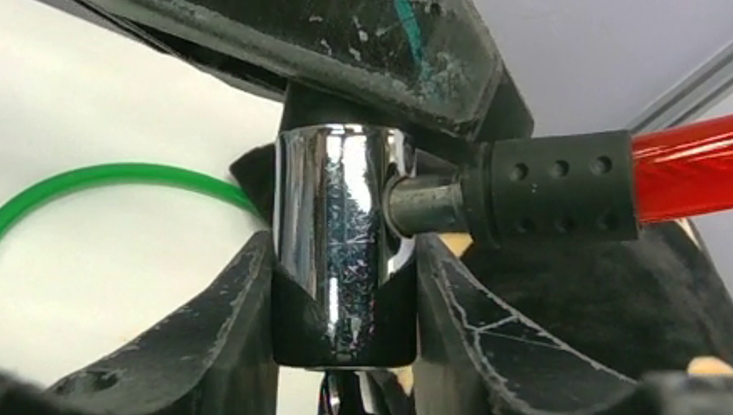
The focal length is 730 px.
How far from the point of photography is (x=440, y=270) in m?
0.116

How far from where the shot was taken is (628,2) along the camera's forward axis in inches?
27.05

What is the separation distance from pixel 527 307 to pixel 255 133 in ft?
0.966

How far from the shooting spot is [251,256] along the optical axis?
4.87 inches

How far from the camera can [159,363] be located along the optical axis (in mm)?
80

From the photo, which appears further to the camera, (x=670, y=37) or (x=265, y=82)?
(x=670, y=37)

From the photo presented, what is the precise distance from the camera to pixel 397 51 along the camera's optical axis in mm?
112

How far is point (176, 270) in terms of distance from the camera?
1.686 ft

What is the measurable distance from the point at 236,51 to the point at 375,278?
0.145 ft

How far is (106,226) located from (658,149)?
45.7 cm

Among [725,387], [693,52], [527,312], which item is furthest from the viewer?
[693,52]

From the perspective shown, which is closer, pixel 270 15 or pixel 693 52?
pixel 270 15

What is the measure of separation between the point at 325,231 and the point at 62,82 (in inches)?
19.39

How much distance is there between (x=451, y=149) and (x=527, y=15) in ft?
2.023

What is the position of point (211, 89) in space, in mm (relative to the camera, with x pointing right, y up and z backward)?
(-139, 106, -643)

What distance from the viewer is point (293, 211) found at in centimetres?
12.0

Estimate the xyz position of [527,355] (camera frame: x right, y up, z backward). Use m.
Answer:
(0.018, -0.017, -0.085)

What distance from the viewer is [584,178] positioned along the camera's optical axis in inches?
3.87

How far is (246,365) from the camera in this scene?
8.6 cm

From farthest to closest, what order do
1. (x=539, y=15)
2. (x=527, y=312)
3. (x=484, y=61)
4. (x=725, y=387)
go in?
(x=539, y=15), (x=527, y=312), (x=484, y=61), (x=725, y=387)

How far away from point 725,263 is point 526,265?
32.9cm

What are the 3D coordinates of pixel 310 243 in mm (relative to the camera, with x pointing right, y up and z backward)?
(-9, -6, -118)
